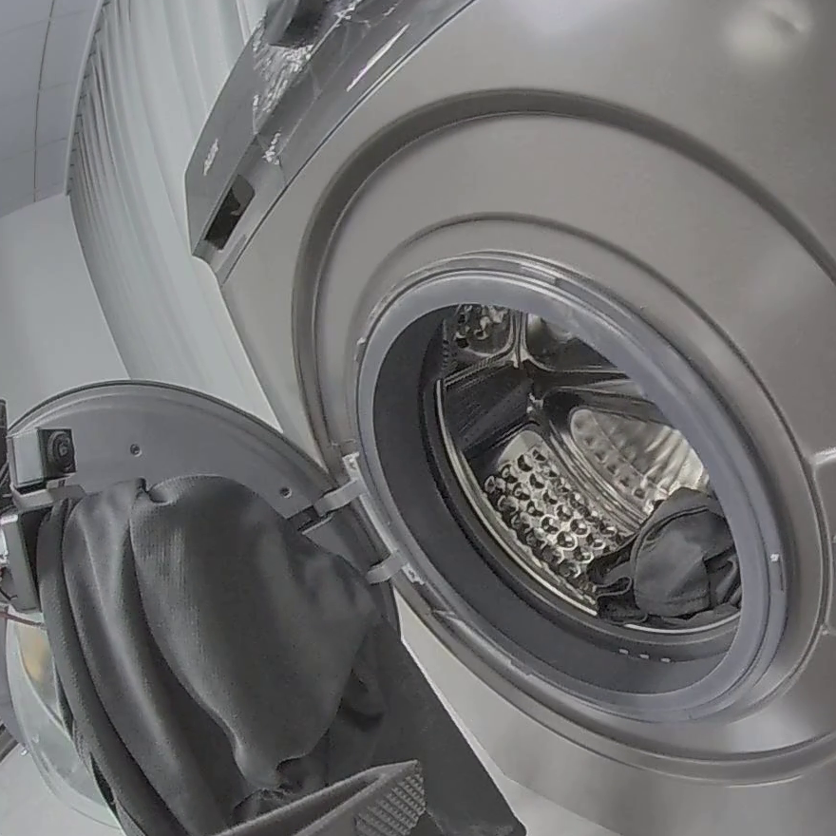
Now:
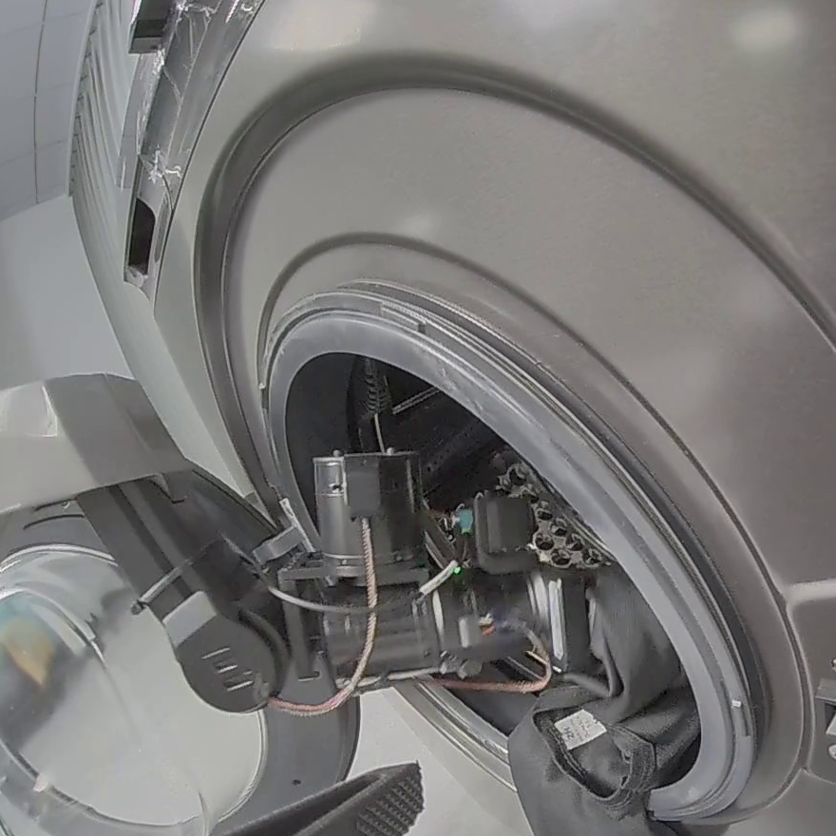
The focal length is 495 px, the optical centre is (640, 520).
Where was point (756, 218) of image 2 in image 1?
[798, 217]
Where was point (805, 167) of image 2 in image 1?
[826, 191]
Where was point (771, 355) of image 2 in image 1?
[804, 295]
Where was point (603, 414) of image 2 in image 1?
[690, 340]
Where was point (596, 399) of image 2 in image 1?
[685, 329]
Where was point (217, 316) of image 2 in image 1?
[313, 282]
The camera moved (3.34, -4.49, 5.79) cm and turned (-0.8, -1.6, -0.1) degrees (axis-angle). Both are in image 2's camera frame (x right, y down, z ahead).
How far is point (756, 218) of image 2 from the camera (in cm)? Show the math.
Match in image 1: (798, 217)
Lens distortion: too large to triangulate
Depth: about 7.4 cm
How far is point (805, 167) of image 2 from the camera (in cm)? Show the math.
Match in image 1: (826, 191)
Lens distortion: too large to triangulate
Depth: about 6.4 cm
